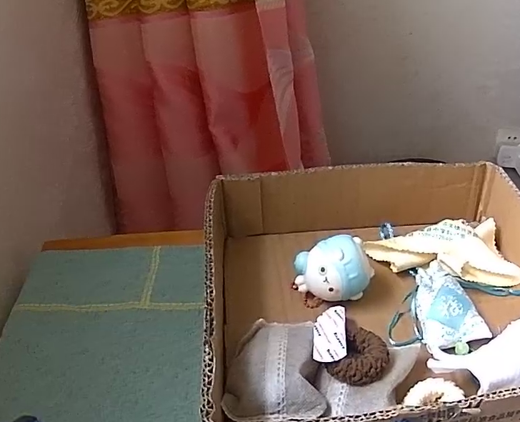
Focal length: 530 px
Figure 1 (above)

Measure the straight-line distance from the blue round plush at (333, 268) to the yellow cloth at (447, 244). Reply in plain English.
The distance is about 10.5 cm.
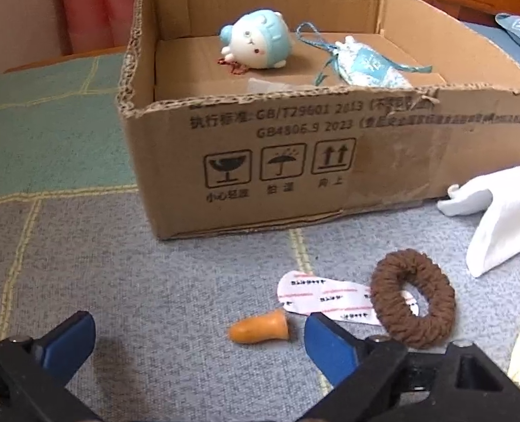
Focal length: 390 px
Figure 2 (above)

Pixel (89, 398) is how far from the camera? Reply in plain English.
The depth is 12.8 cm.
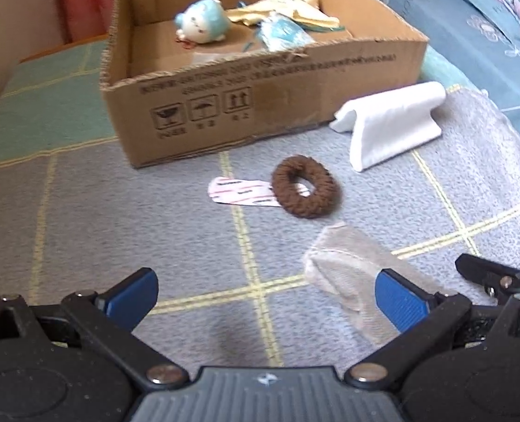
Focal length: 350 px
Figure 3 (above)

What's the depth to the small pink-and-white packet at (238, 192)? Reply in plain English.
The small pink-and-white packet at (238, 192) sits about 23.4 cm away.
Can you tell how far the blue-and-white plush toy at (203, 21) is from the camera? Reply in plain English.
The blue-and-white plush toy at (203, 21) sits about 29.7 cm away.
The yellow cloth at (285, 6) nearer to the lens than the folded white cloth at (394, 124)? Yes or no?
no
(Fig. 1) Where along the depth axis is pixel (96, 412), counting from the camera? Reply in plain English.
I'd estimate 32.1 cm.
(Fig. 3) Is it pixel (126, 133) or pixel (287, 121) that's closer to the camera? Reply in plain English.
Pixel (126, 133) is closer.
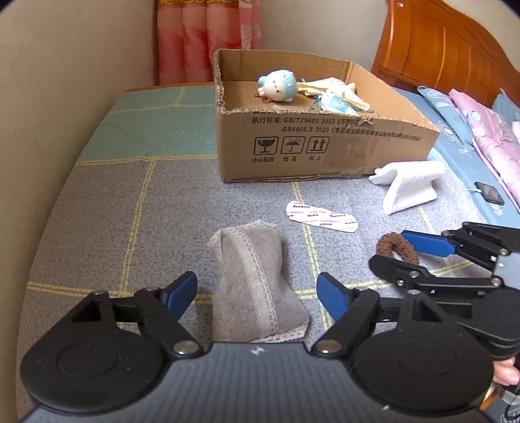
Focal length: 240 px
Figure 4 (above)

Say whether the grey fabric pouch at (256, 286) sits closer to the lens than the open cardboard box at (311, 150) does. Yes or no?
yes
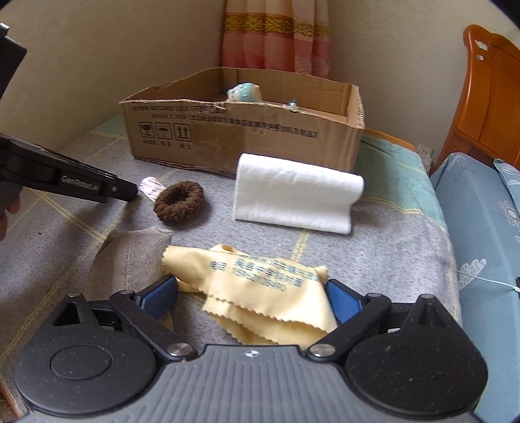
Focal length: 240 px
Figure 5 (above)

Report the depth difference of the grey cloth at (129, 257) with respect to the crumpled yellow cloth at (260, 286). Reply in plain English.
The gap is 3.1 cm.
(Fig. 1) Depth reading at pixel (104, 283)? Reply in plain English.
Roughly 43.0 cm.
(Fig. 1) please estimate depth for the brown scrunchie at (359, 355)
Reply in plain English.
Estimated at 30.1 cm.
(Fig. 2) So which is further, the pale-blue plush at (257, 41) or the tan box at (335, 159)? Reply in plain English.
The pale-blue plush is further away.
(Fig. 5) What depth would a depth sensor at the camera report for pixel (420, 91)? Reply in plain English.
About 75.1 cm.
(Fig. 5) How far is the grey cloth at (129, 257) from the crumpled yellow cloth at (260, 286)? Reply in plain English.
It comes to 9.8 cm.
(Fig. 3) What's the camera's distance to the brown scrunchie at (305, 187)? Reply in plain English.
23.7 cm.
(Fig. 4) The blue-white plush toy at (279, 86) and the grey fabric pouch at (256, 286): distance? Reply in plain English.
They're about 25.8 cm apart.
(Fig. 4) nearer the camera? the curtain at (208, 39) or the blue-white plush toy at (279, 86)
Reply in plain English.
That would be the blue-white plush toy.
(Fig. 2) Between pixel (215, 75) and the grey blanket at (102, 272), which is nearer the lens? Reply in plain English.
It looks like the grey blanket at (102, 272) is nearer.
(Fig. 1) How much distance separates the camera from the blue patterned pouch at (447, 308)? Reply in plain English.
Somewhere near 33.6 cm.
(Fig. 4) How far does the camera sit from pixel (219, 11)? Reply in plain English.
It's about 47.4 cm away.
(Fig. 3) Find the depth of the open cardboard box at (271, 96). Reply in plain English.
Roughly 23.2 cm from the viewpoint.
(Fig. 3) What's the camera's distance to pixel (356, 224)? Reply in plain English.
22.1 cm or so.
